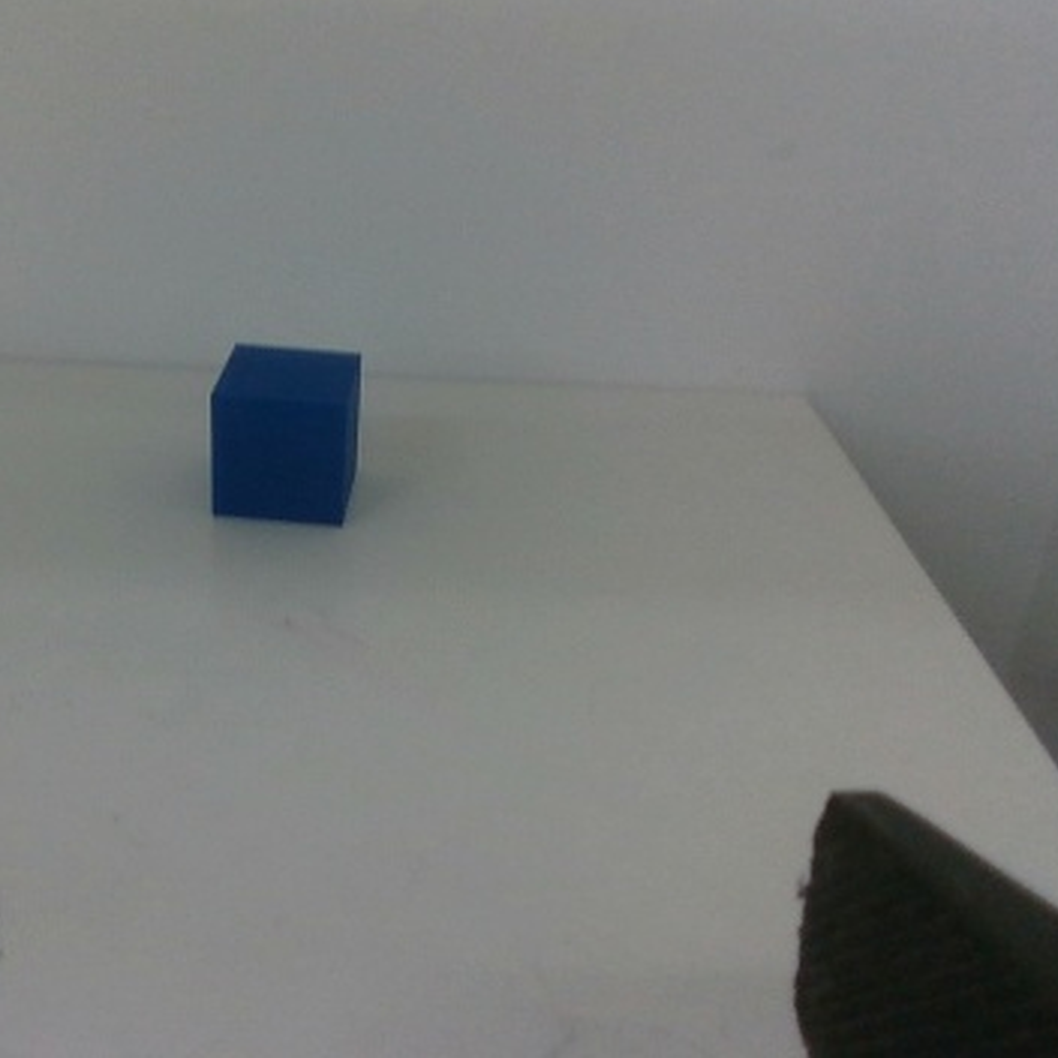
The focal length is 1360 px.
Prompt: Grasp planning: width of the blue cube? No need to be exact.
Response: Around 5 cm.

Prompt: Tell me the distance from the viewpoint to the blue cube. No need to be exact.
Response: Around 49 cm.

